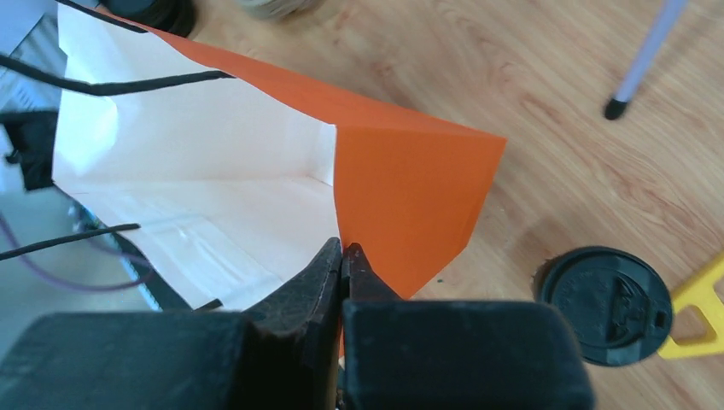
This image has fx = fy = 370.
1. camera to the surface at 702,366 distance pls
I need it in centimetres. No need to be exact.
Approx. 35 cm
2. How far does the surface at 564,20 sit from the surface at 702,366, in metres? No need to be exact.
Approx. 0.37 m
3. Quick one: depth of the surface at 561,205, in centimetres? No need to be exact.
Approx. 39 cm
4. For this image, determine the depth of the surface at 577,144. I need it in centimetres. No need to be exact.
Approx. 39 cm
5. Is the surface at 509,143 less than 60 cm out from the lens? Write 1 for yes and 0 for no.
1
